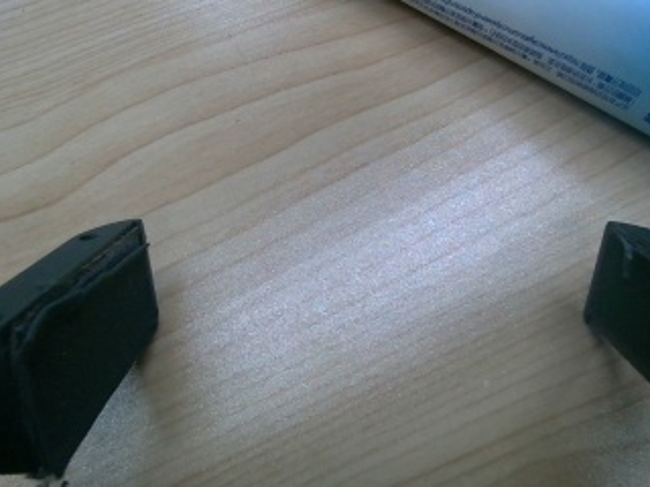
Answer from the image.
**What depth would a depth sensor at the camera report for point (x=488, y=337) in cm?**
about 9.8 cm

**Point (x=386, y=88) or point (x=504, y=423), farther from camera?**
point (x=386, y=88)

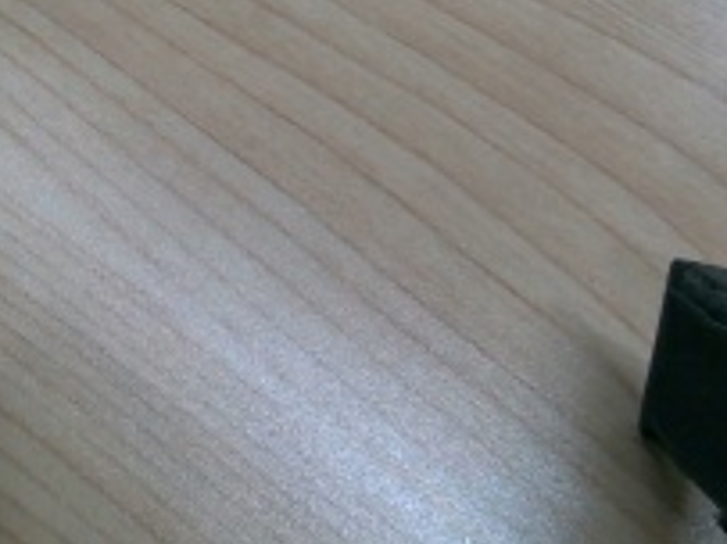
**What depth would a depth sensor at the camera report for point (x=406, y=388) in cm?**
about 10.4 cm

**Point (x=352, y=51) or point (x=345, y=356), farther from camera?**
point (x=352, y=51)

